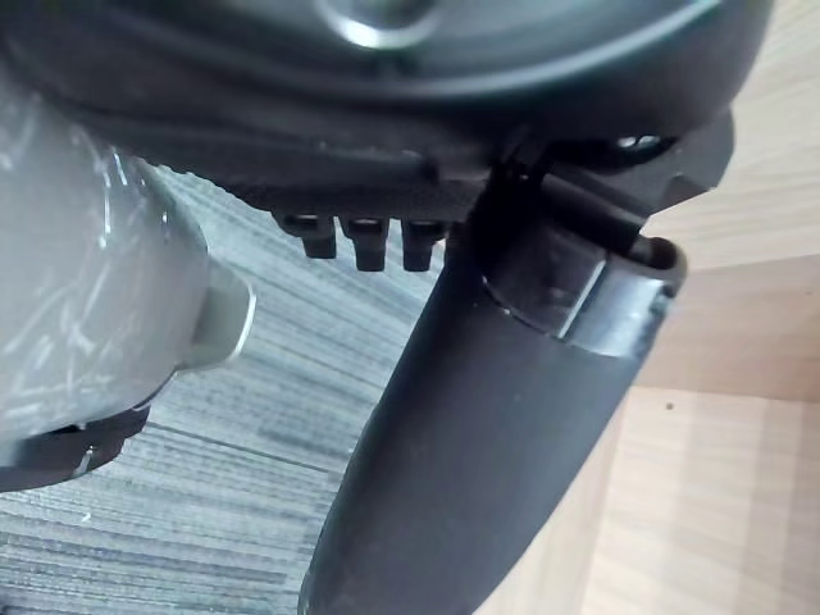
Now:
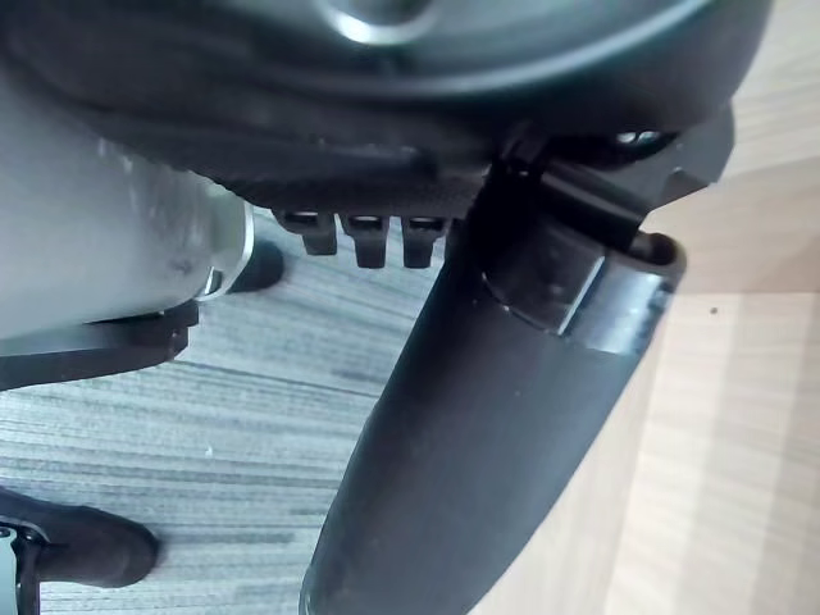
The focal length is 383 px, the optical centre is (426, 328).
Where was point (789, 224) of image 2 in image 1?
[748, 328]
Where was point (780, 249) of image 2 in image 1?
[737, 351]
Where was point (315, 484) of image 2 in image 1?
[215, 571]
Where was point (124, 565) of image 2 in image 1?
out of view
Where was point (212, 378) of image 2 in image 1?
hidden
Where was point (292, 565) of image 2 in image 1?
out of view
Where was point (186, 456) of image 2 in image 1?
[55, 521]
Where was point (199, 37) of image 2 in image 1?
on the gripper
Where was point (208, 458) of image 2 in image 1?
[83, 526]
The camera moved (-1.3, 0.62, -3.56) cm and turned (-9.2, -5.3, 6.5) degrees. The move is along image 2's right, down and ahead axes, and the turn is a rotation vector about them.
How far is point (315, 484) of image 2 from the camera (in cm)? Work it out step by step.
In image 1: (215, 571)
Lens distortion: small
Corrected for the turn = (215, 571) rotated by (9.2, 5.3, -6.5) degrees = (296, 502)
Parallax in x = 296 - 315 = -19 px
Pixels from centre = 296 - 426 = -130 px
Depth = (focal length * move right - pixels from centre * move ahead) / parallax = (383 * (-1.3) - (-130) * (-3.56)) / (-19) = (-497.9 - 462.8) / (-19) = -960.7 / (-19) = 50.6 cm
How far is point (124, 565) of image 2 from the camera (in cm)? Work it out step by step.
In image 1: out of view, so can't triangulate
Depth by eye ≈ 39.2 cm
